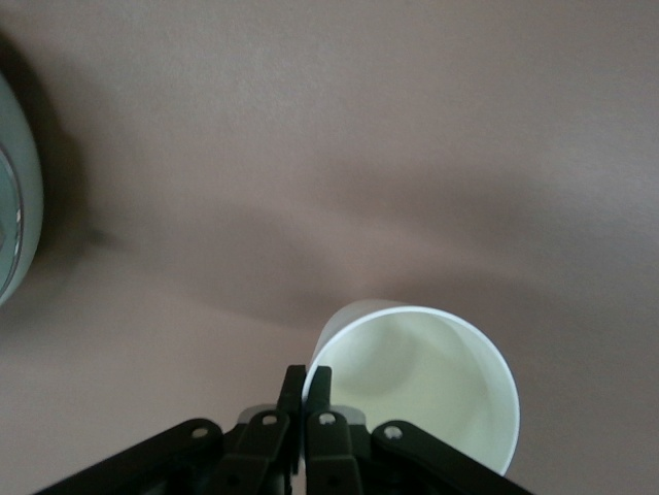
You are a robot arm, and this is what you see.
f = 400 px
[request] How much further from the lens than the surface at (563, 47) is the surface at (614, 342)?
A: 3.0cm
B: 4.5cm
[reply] B
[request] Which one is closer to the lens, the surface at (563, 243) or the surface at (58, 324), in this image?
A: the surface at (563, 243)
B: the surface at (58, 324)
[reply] A
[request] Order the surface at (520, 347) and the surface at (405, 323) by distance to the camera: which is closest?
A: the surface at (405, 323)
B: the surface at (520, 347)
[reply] A
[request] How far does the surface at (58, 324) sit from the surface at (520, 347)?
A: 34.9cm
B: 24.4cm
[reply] A
